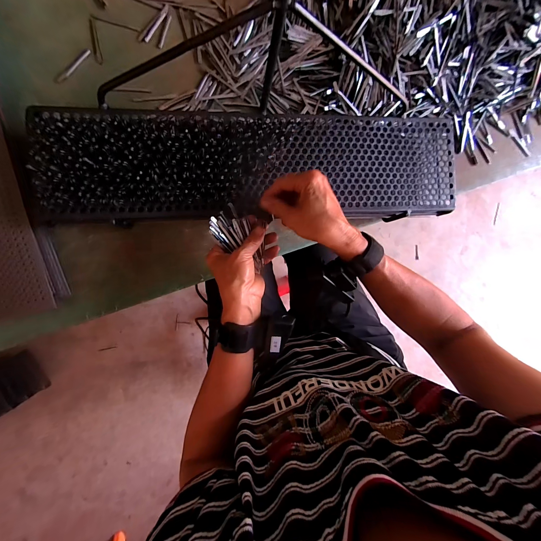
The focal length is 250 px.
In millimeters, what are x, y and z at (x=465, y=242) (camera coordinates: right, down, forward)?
(859, -124, 1114)

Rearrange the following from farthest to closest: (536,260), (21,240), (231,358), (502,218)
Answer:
(536,260)
(502,218)
(21,240)
(231,358)

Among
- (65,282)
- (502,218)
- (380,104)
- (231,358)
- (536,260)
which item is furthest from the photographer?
(536,260)

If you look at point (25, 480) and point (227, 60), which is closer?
point (227, 60)

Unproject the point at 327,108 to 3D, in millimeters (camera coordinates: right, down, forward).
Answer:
(97, -273, 428)

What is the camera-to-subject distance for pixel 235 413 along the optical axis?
311 mm

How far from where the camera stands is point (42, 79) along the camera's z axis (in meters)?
0.380

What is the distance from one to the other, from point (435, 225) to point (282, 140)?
3.334 ft

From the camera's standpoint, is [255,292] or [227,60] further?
[227,60]

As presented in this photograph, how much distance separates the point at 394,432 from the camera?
220 millimetres

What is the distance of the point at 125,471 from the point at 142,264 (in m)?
1.005

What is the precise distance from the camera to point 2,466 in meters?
0.892

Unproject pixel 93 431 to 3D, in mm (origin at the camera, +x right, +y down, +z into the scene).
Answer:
(-664, 603, 947)

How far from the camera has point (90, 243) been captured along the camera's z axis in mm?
392

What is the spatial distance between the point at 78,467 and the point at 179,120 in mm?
1248

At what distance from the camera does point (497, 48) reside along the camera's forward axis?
0.432 meters

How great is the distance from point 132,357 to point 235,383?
82.7 cm

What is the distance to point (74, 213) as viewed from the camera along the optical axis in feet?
1.091

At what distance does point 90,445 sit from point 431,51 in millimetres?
1462

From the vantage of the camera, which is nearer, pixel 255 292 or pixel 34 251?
pixel 255 292

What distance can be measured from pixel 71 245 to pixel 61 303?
0.288 ft

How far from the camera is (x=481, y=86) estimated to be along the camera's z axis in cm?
45.0

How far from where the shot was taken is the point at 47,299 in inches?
14.17
